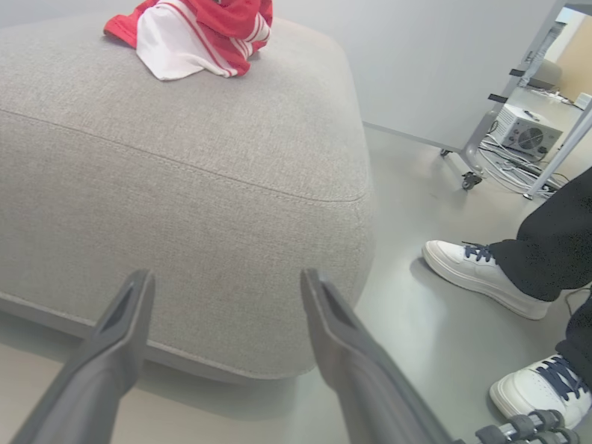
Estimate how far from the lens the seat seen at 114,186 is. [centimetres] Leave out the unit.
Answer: 30.8
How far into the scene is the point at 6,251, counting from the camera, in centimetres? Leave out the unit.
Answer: 33.7
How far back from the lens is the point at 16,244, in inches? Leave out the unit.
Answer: 13.1
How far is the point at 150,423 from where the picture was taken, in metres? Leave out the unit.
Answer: 0.430
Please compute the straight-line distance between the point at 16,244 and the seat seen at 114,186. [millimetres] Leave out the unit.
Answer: 139
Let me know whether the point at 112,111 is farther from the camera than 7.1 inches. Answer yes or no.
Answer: Yes
